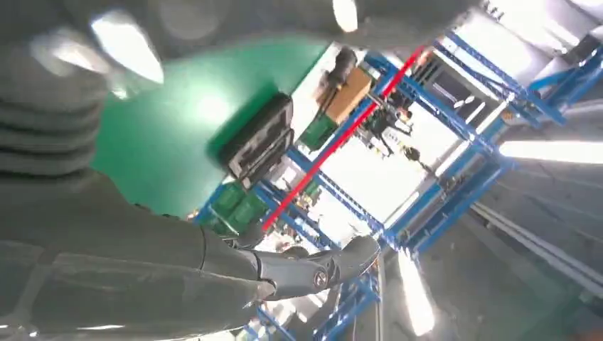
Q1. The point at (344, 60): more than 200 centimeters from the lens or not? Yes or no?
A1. no

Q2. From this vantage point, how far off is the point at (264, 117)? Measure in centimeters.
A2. 78.3 centimeters

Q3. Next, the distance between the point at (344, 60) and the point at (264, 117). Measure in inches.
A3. 16.1 inches

